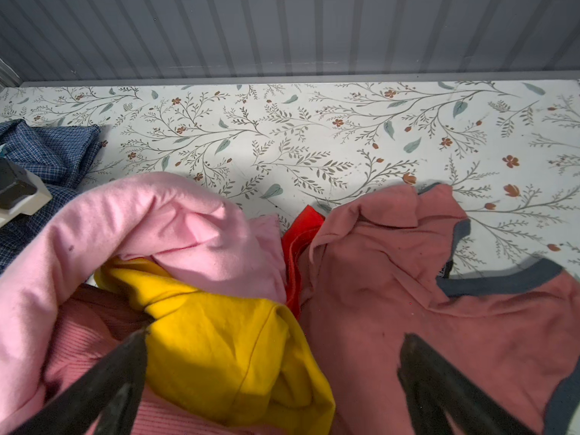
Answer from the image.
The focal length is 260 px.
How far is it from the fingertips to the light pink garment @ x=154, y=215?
about 0.137 metres
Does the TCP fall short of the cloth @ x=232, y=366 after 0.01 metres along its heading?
yes
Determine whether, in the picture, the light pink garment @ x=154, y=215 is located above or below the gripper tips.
above
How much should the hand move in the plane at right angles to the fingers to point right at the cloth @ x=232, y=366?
0.023 metres to the left / 0.059 metres down
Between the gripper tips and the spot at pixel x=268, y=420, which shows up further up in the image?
the gripper tips
